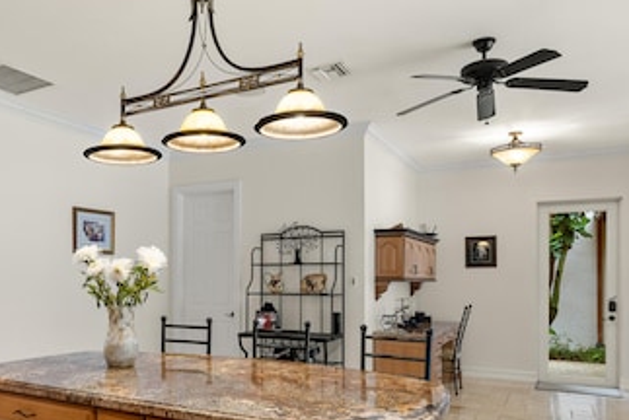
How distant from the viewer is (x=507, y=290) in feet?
25.2

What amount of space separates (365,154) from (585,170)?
3.17 meters

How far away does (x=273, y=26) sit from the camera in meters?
3.69

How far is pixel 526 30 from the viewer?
3.90 metres

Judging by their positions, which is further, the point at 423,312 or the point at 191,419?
the point at 423,312

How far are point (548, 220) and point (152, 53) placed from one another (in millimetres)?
5562

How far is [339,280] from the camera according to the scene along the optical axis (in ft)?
18.9

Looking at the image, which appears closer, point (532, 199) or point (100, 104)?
point (100, 104)

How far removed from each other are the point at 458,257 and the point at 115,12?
18.9 ft

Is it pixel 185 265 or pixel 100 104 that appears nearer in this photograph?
pixel 100 104

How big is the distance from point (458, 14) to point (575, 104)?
7.91 ft

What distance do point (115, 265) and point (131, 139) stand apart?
655mm

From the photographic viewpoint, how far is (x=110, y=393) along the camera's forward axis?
1930 millimetres

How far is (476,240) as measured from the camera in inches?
311

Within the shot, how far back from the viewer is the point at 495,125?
623cm

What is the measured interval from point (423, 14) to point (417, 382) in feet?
7.36

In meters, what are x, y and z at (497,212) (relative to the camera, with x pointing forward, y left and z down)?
(7.85, -2.31, 0.09)

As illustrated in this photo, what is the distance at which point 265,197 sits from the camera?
6.20 metres

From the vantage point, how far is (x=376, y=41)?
3.99 m

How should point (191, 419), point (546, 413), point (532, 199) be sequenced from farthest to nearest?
point (532, 199) > point (546, 413) > point (191, 419)

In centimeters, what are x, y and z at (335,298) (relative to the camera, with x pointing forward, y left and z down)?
(582, -20, 91)

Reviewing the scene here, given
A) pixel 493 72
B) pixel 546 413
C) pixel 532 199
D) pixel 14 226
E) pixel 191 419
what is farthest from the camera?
pixel 532 199

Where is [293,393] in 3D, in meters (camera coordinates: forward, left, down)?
(2.02, 0.08, 0.67)
